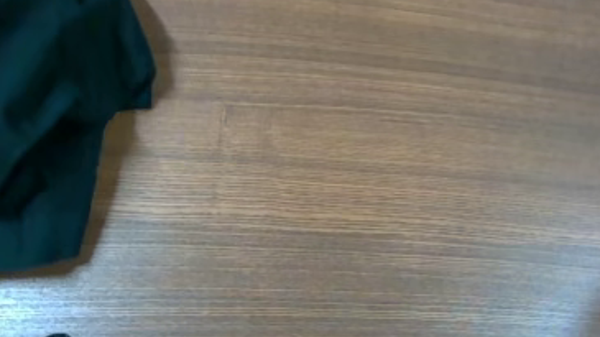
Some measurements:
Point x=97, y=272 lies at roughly 38.6 centimetres from the camera.
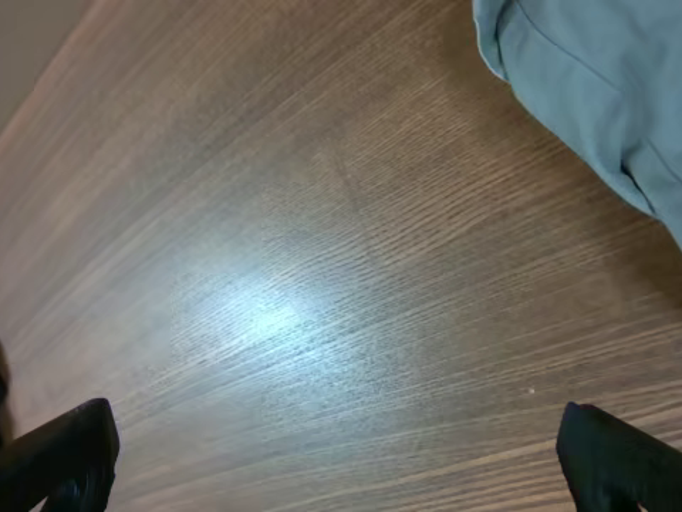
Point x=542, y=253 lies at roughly 24.3 centimetres from the camera.
